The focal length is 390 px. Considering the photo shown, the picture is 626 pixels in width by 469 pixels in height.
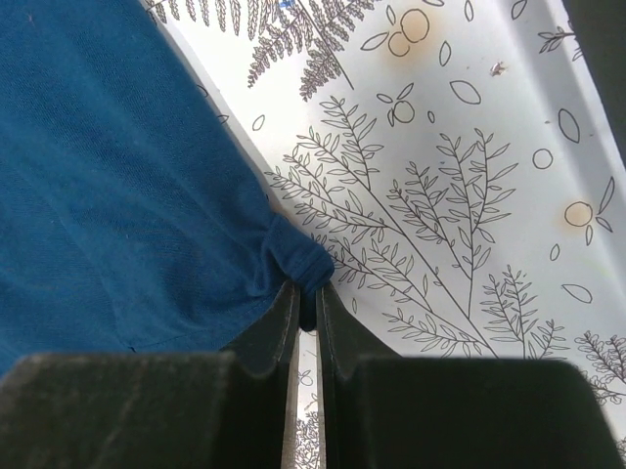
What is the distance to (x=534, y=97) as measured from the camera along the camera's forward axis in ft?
0.367

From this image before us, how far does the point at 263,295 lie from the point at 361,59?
9.4 centimetres

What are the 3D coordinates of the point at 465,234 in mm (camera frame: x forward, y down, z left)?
(133, -2, -52)

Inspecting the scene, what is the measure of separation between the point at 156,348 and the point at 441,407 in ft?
0.584

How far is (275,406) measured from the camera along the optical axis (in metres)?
0.070

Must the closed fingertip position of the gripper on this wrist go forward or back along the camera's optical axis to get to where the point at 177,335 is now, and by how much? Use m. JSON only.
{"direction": "forward", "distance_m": 0.026}

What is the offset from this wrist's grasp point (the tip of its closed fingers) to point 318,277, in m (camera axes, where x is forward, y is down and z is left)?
(-0.006, -0.005, -0.003)

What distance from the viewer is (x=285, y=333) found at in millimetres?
93

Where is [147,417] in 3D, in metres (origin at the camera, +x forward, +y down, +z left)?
(0.031, 0.014, 0.013)

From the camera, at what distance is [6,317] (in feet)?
0.657

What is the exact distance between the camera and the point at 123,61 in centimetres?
13.1

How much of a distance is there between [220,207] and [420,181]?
7.2 cm

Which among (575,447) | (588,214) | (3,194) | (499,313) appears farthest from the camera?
(3,194)

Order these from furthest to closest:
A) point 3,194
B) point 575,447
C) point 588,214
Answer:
point 3,194 > point 588,214 > point 575,447

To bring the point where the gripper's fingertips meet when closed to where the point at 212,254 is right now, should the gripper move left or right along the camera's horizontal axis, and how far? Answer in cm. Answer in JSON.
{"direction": "left", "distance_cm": 3.9}

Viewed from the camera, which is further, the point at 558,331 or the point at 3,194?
the point at 3,194

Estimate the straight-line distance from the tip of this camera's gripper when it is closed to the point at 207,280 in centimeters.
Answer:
4.4

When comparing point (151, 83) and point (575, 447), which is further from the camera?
point (151, 83)

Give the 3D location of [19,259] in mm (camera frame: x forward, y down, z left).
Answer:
(183, 10, 142)

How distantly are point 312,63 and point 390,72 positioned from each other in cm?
2.5

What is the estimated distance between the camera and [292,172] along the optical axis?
5.40 inches

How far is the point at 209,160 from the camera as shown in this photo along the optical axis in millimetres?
139

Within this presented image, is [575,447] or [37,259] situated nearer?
[575,447]

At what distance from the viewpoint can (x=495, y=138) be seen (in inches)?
4.66

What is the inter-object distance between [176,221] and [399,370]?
13.3cm

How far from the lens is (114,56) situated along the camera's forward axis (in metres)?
0.131

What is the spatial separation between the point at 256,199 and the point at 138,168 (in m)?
0.047
